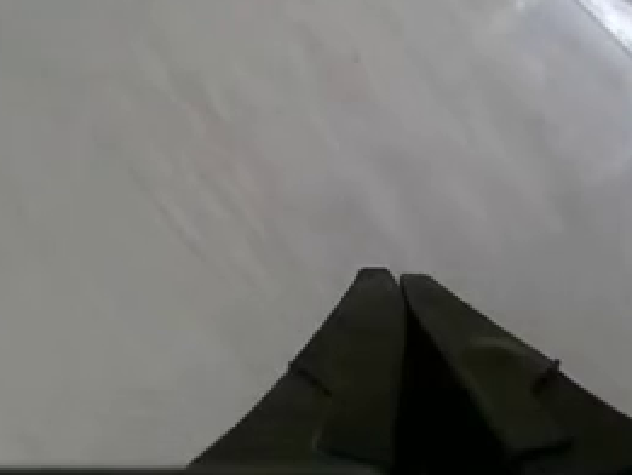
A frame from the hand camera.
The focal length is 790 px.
The estimated depth of the surface at (260, 287) from the camera is 176 millimetres.
By my estimate, the surface at (194, 25) is 181 millimetres from the camera.
The surface at (177, 13) appears at a camera distance of 182 millimetres.
The camera's distance to the surface at (156, 49) comes out to 184 millimetres.
A string stretched from the surface at (461, 153) to the surface at (156, 49) would measure 77 millimetres.
